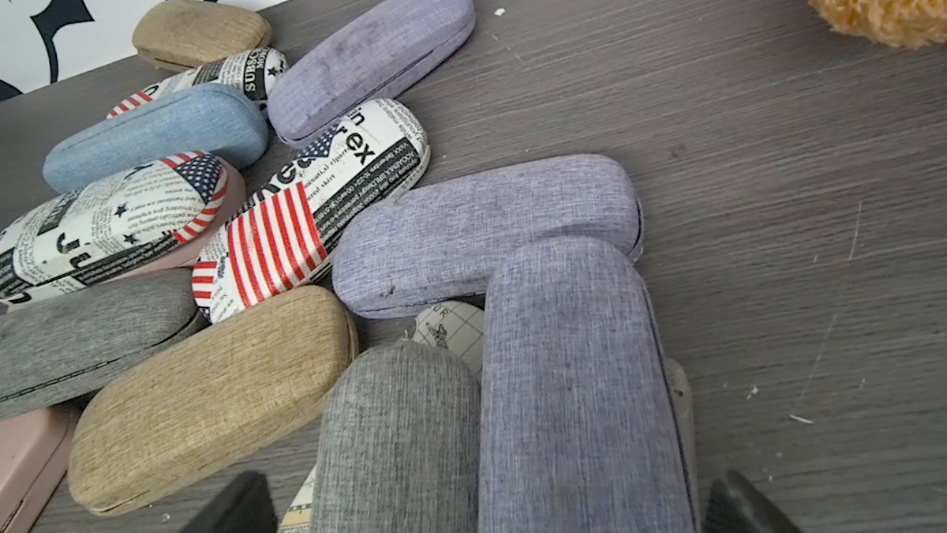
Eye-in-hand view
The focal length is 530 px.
### What's the offset between my fingertips and the lilac fabric-covered case at (374, 58), per axis of my own frame? A rough figure will do.
In gripper coordinates, the offset from the fingertips to the lilac fabric-covered case at (374, 58) is 8 centimetres left, 1 centimetre up and 28 centimetres forward.

### Relative to the gripper, how far over to the left or right is the dark-grey fabric-covered oblong case at (53, 351)? A rough figure will do.
The horizontal offset in the image from the tool tip to the dark-grey fabric-covered oblong case at (53, 351) is 23 centimetres left.

